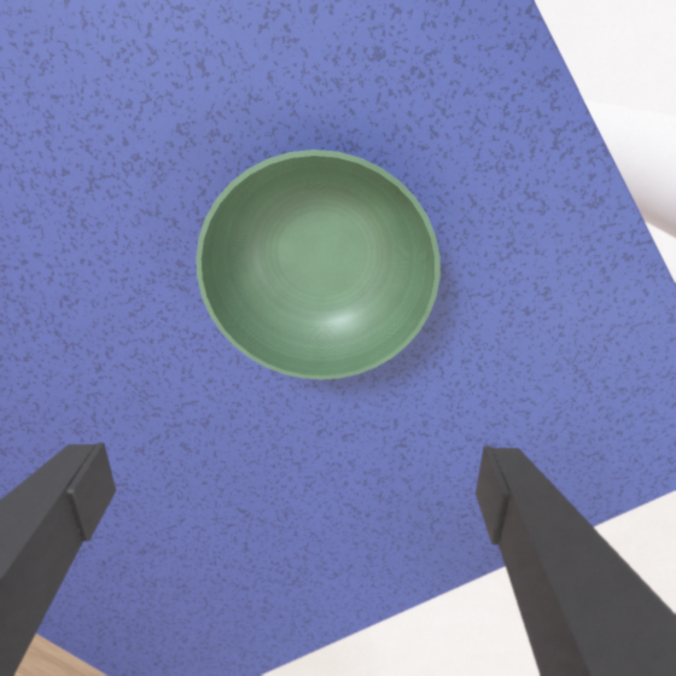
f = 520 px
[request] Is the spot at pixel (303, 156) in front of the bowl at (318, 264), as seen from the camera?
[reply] Yes.
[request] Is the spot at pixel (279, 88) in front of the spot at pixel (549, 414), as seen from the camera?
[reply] Yes.
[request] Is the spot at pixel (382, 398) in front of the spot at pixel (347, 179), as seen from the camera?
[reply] No.
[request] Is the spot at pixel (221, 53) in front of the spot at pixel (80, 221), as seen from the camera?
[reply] Yes.
